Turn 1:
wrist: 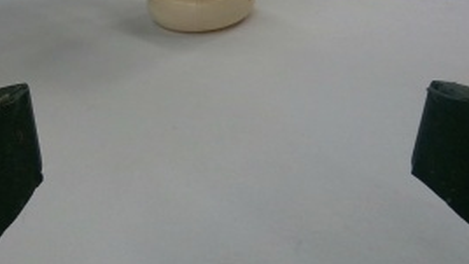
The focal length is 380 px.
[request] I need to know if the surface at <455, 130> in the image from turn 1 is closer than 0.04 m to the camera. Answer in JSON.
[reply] {"result": false}
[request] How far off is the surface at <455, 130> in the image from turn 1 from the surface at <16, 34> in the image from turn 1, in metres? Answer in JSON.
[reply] {"result_m": 0.388}
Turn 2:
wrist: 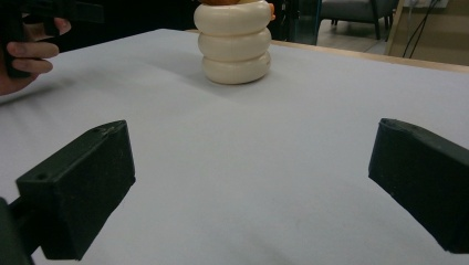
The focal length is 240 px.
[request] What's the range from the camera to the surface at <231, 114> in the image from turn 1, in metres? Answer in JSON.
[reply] {"result_m": 0.236}
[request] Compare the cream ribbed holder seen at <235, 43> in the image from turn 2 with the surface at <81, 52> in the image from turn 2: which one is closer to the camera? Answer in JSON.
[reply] {"result": "cream ribbed holder seen at <235, 43> in the image from turn 2"}
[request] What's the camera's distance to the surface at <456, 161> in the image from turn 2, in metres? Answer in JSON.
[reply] {"result_m": 0.061}
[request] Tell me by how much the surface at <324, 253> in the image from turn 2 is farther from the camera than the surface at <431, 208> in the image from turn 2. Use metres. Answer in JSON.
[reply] {"result_m": 0.067}
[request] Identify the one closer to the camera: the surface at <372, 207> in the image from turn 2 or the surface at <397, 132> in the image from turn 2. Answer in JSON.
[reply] {"result": "surface at <397, 132> in the image from turn 2"}
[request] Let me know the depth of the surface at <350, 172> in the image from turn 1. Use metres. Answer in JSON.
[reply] {"result_m": 0.194}
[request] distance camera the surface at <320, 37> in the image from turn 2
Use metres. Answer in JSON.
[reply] {"result_m": 3.199}
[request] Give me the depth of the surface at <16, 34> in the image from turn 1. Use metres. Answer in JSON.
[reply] {"result_m": 0.352}
